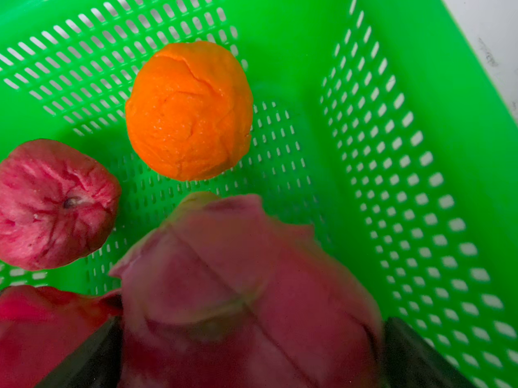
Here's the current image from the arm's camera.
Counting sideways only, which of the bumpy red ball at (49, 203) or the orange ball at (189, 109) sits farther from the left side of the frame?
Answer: the orange ball
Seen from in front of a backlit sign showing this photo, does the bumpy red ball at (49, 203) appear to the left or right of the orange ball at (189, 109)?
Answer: left
